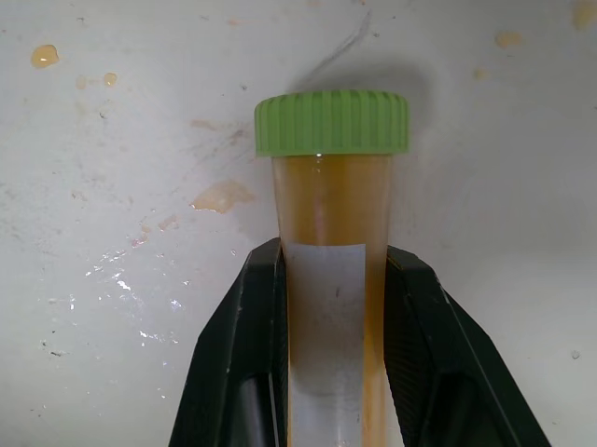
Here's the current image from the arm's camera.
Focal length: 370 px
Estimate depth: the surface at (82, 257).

About 0.107 m

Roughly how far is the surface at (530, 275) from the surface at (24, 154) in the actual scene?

About 0.147 m

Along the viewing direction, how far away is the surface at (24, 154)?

About 0.101 m

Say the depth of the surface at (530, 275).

About 0.106 m

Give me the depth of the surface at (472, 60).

About 0.093 m

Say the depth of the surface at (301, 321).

About 0.084 m

